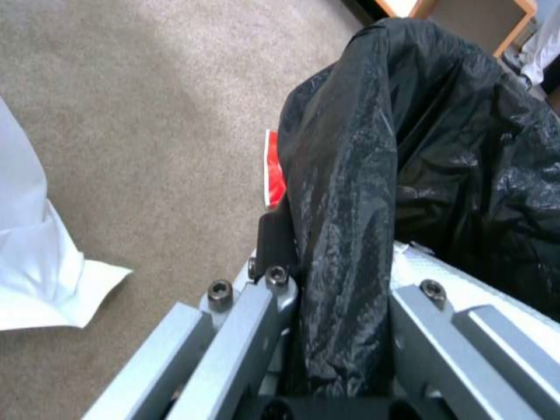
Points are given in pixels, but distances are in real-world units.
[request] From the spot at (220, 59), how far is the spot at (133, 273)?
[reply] 49 cm
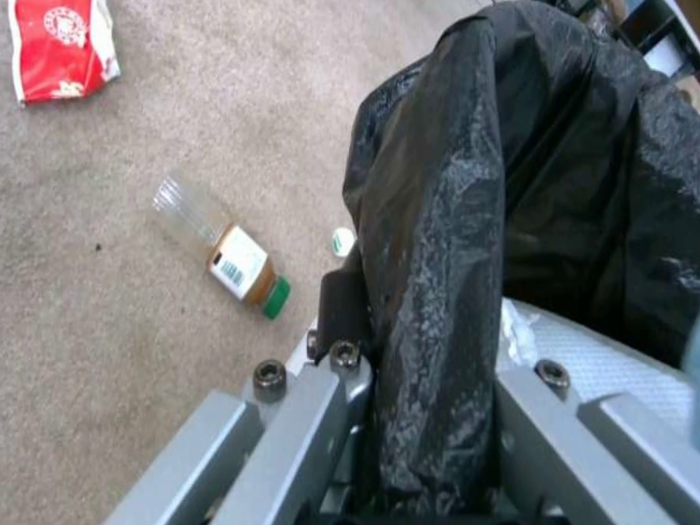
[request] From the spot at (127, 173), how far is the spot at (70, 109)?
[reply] 8 cm
